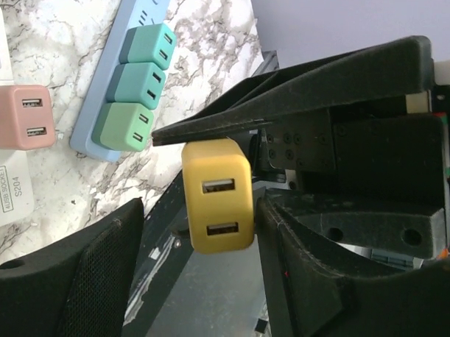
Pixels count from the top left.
Is the gripper going to be short of the blue power strip near (143, 6) even after moving 17 cm in the direction it points? True or false?
True
Would you say the blue power strip near (143, 6) is left or right of the gripper?
Left
Determine whether the green charger near (121, 130) is within 30 cm of the end-effector fingertips. True or false?
True
